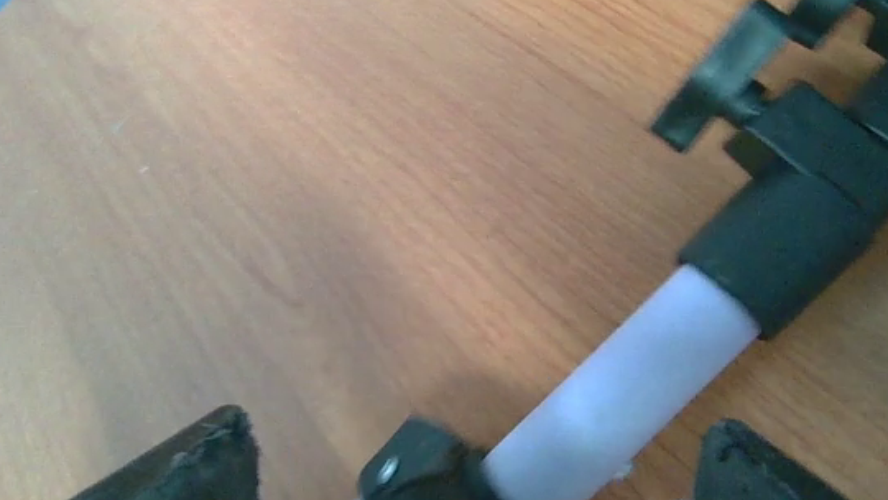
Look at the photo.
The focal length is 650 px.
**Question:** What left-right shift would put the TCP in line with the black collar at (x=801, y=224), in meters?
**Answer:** About 0.060 m right.

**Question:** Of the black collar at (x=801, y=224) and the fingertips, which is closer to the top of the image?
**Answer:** The black collar at (x=801, y=224) is nearer the top of the image than the fingertips.

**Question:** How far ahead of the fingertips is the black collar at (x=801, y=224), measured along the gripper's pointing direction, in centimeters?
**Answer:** 3.7 cm in the pointing direction.

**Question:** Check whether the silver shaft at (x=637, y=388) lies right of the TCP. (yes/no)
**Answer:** Yes.

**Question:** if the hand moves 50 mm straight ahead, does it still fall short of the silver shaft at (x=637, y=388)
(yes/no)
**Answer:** No.

